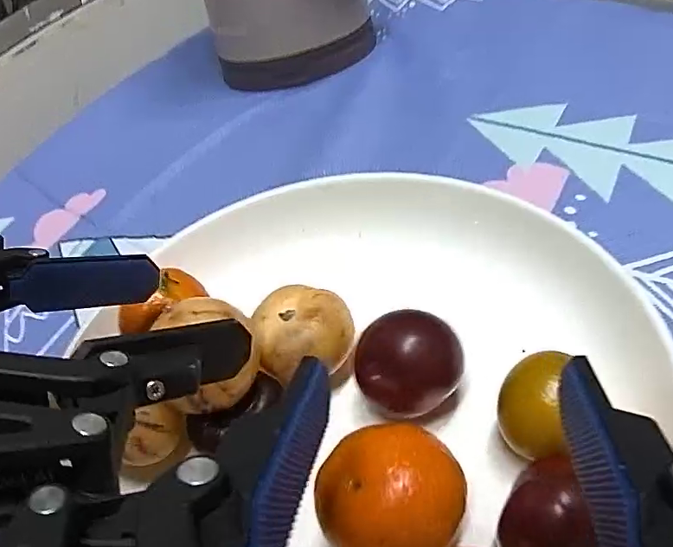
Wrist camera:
dark red plum (x, y): [408, 361]
blue tablecloth (x, y): [538, 75]
